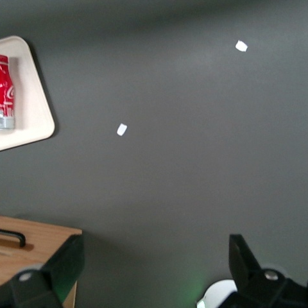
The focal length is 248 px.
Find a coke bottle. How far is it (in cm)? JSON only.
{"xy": [2, 91], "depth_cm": 61.9}
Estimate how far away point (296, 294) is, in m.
0.091
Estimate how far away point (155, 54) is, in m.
0.642
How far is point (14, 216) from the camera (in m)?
0.718
